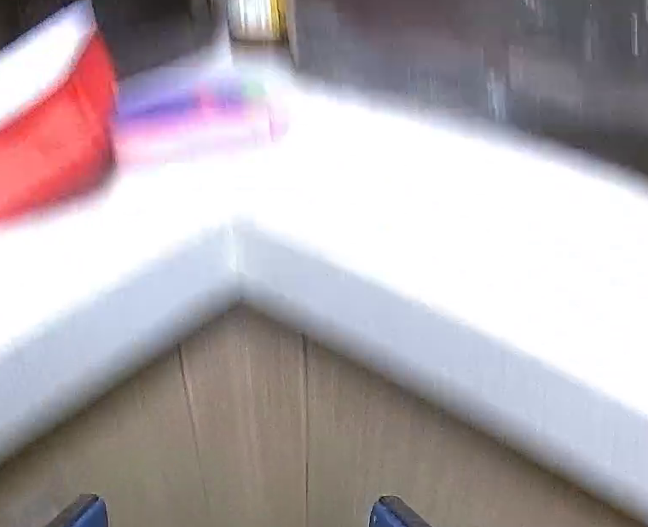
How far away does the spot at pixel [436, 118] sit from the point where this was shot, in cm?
42.6
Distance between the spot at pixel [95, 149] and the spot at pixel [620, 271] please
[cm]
26.9
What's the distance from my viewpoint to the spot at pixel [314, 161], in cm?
37.1
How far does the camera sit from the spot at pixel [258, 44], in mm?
556
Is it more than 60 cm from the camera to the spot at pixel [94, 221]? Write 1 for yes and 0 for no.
0
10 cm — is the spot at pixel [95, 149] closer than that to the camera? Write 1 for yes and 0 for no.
0
